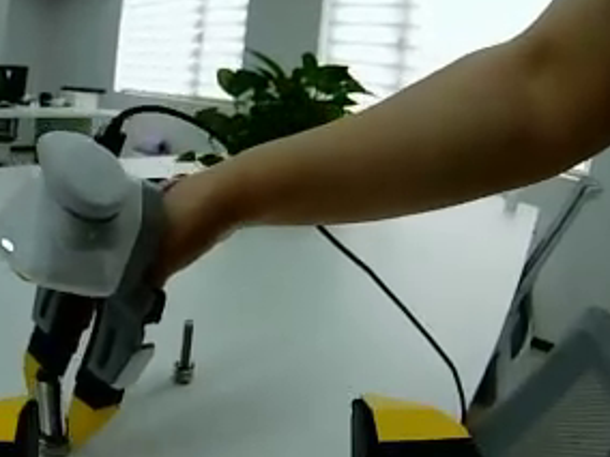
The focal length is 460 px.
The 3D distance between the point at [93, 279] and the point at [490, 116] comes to 0.232m.
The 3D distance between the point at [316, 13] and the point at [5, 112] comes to 2.129m.
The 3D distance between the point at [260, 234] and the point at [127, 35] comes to 4.039m.
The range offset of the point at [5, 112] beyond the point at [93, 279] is 2.132m.
